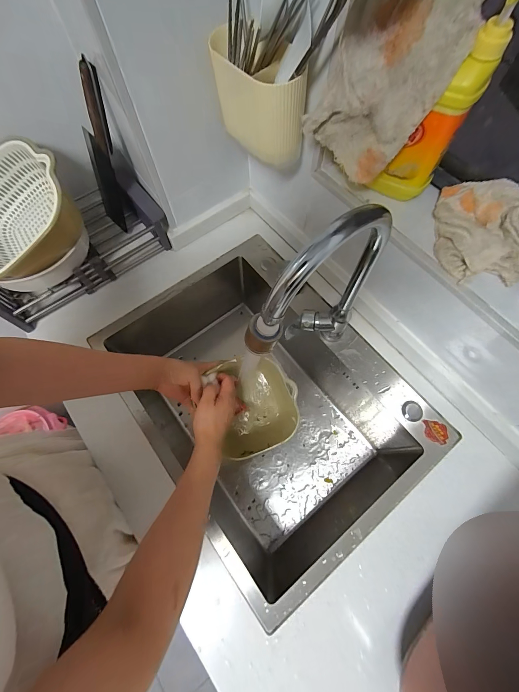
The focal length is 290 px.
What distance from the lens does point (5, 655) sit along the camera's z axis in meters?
0.194

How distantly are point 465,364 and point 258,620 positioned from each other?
1.748 ft

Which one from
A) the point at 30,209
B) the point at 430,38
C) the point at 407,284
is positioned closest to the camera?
the point at 430,38

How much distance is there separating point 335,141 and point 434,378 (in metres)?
0.443

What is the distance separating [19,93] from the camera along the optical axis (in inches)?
20.15

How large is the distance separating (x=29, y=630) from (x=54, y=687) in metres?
0.054

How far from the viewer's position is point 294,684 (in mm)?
407

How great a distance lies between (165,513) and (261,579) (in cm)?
28.8

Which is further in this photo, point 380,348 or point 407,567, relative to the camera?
point 380,348

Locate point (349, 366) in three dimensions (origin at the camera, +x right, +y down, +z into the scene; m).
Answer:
(0.179, 0.041, 0.577)

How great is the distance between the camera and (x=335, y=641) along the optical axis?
421 mm

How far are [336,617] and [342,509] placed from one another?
21.5 cm

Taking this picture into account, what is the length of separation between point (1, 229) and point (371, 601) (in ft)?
3.016

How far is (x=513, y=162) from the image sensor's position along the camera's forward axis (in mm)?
401

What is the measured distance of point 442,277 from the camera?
1.406 feet

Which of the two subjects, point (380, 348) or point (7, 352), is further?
point (380, 348)

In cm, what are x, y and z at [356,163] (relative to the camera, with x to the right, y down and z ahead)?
(14.1, -26.5, 42.1)

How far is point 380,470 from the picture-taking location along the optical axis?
0.647 m

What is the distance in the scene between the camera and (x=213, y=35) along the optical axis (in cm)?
41.3

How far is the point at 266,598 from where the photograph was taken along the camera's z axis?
1.458 ft

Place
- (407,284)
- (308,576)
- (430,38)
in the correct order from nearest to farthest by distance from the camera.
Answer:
(430,38)
(308,576)
(407,284)

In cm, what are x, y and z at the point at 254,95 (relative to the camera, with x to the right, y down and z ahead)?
(-0.7, -34.6, 40.1)
